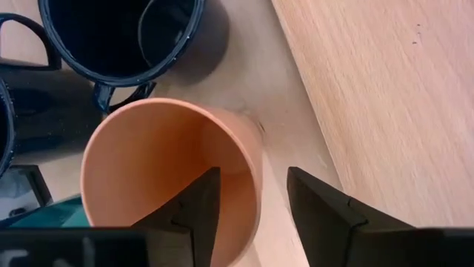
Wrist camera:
After rotating this photo by 180 degrees, is the orange cup near (165, 138) to the left or right of the navy mug near (49, 113)? Format: JSON

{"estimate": "left"}

Seen from the wrist camera, if a straight sideways move brings the gripper against the handle near (22, 21), which side of the handle near (22, 21), left or right, stays untouched? Format: JSON

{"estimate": "left"}

Keeping the navy mug near (49, 113) visible while masking the orange cup near (165, 138), from which side of the image should a card slide in: left or right? Format: JSON

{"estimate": "right"}

Ranking the objects by how close they appear to the image's bottom edge, closest first, does the handle near (22, 21) rank above the navy mug near (49, 113)? Format: JSON

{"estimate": "no"}

